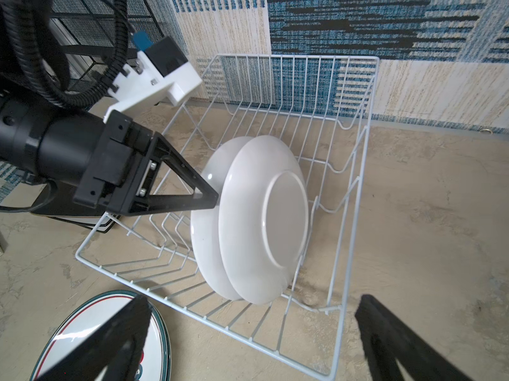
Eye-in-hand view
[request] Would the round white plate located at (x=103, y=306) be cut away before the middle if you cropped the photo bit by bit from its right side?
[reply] no
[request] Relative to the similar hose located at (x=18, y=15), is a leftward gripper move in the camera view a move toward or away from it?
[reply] toward
